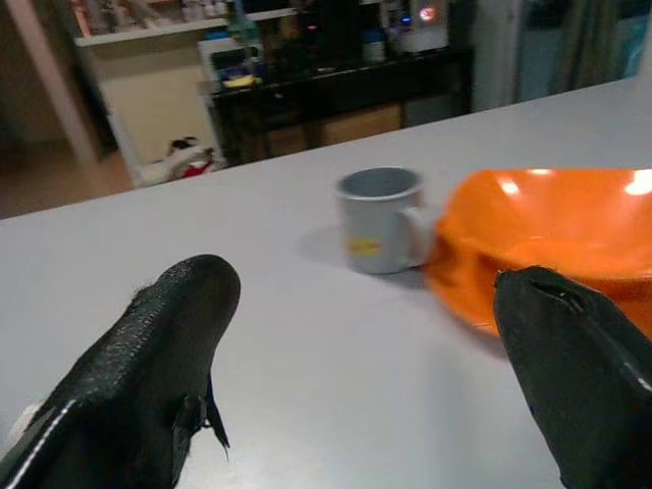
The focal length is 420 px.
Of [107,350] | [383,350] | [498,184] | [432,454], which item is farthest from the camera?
[498,184]

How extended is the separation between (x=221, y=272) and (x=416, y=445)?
0.606 ft

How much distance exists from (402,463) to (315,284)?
0.596 feet

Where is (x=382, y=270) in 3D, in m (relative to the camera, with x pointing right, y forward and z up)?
(0.047, 0.372, -0.023)

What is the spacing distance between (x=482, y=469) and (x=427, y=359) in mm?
81

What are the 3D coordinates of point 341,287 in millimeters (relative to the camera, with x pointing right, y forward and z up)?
(11, 364, -37)

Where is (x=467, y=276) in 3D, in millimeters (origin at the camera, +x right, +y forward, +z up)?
(113, 343, -26)

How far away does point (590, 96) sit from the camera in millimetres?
893

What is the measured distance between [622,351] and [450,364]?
8.82 inches

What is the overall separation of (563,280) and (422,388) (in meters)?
0.198

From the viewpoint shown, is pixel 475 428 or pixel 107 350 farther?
pixel 475 428

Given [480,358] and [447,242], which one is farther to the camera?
[447,242]

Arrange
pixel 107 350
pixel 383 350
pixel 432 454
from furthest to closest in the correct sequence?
pixel 383 350 > pixel 432 454 > pixel 107 350

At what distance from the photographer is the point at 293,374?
284 mm

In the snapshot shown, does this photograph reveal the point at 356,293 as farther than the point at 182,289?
Yes

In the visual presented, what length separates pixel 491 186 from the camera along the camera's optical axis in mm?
391

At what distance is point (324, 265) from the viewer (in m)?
0.401

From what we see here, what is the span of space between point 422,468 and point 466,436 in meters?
0.031

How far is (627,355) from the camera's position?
0.203 ft

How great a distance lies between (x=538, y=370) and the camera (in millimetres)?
82

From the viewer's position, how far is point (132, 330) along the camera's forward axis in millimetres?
65

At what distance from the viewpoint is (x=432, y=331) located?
30.3 cm

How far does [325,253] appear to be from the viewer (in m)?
0.421
